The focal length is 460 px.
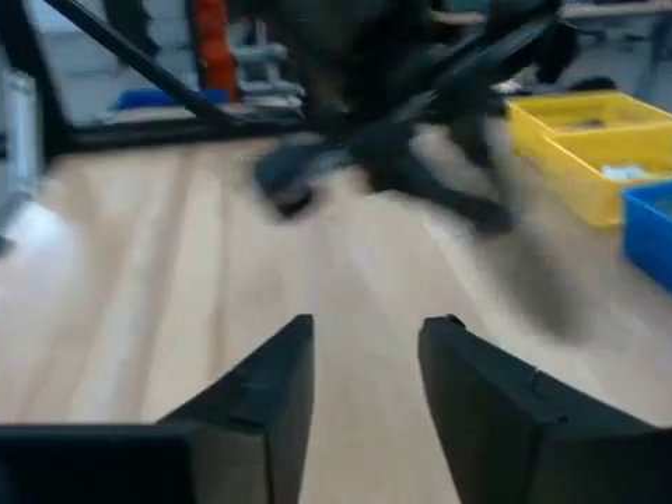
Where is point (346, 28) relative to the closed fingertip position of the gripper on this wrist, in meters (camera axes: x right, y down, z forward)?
(-0.002, -0.119, 0.092)

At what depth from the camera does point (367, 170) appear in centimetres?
21.8

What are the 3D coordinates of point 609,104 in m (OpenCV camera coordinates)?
(0.349, -0.189, 0.582)

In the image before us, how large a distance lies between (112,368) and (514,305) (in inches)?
11.63

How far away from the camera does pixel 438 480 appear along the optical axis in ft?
0.778

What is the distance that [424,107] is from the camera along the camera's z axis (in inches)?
8.78

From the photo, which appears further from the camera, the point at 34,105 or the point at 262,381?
the point at 34,105

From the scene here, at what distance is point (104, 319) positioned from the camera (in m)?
0.340

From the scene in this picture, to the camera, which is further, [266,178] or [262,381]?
[266,178]

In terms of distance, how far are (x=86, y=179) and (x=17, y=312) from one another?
24.4 centimetres

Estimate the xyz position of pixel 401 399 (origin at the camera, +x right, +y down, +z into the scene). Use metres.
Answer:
(0.040, 0.092, 0.280)

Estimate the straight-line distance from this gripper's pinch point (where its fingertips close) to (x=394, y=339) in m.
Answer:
0.219

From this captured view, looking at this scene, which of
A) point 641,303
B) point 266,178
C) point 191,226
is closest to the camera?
point 266,178

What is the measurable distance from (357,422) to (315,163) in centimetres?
15.4

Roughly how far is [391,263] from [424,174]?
18.5 cm

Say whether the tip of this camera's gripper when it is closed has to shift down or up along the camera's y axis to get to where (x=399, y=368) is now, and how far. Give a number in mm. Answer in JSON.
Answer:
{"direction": "down", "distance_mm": 58}

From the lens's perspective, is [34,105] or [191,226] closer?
[191,226]

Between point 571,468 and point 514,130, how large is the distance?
58.3cm

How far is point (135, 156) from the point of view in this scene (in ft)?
1.968

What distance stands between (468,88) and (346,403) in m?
0.191

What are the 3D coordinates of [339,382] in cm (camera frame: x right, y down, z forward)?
(0.2, 8.4, 29.0)

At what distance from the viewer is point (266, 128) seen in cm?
63.6

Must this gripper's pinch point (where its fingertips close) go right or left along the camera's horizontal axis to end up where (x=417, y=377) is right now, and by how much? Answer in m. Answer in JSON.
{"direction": "right", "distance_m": 0.046}

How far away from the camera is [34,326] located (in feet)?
1.098

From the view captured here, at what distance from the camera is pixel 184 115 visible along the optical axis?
66.2 centimetres

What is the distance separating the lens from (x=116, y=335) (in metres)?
0.327

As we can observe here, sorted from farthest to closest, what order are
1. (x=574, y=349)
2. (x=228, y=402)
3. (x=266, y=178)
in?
(x=574, y=349), (x=266, y=178), (x=228, y=402)
